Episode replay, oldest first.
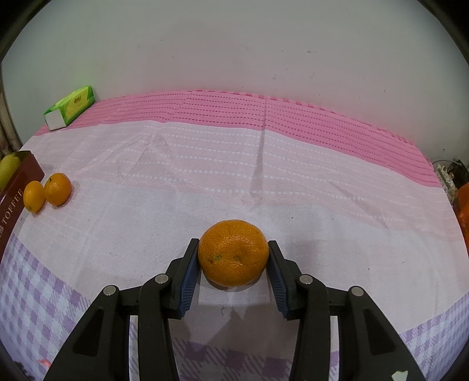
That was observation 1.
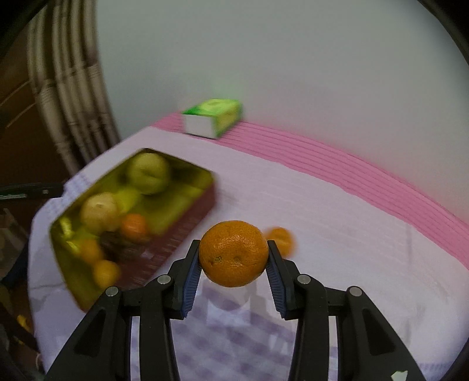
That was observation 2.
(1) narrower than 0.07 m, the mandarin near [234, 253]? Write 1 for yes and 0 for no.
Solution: 1
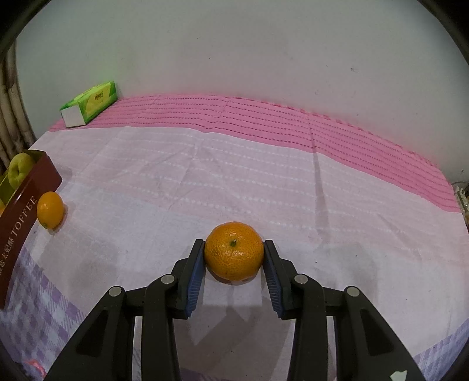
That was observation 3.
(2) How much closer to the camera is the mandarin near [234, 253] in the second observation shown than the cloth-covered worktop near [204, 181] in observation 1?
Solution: 0.072 m
